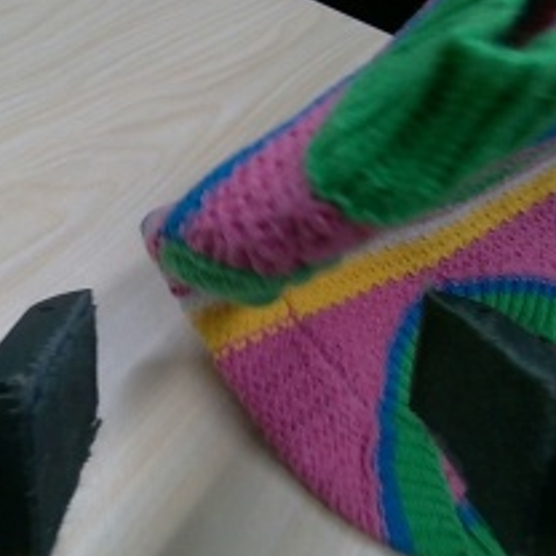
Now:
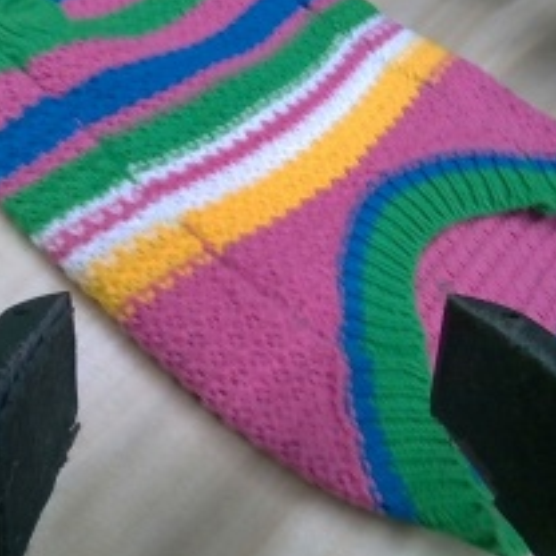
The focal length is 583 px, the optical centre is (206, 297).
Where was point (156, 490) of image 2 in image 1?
hidden
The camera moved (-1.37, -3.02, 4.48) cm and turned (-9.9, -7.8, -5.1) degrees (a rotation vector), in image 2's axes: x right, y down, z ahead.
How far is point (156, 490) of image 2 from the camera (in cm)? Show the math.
Same point in image 1: hidden, so can't triangulate
Estimated depth ≈ 12.4 cm
